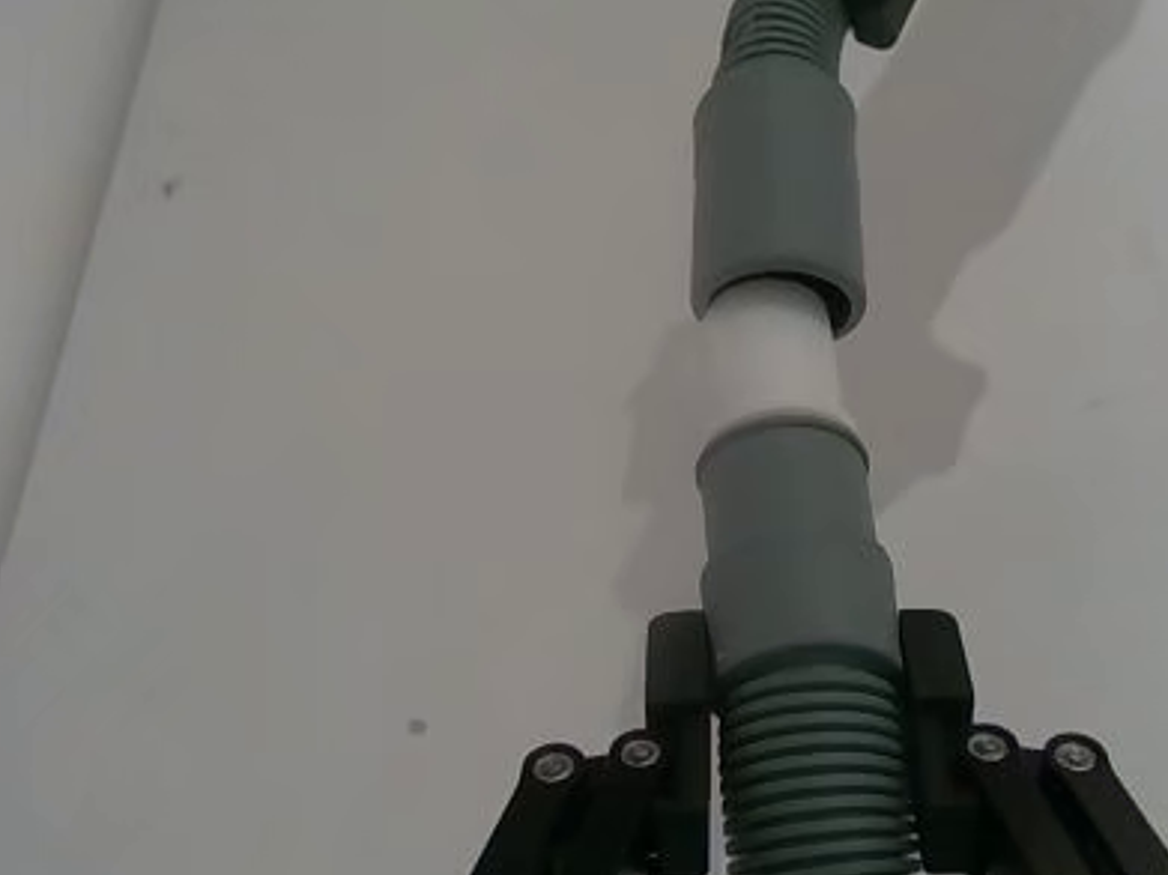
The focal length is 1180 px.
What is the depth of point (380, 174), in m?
0.378
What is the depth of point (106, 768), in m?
0.276
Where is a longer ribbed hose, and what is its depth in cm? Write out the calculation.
Location: (814, 768)
Opposite edges: (725, 789), (907, 775)
Span in the image = sqrt((907 - 725)^2 + (789 - 775)^2) = 183 px
True span: about 2.2 cm
Distance = focal length * true span / span in the image = 1180 * 2.2 / 183 = 14.2 cm
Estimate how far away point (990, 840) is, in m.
0.134
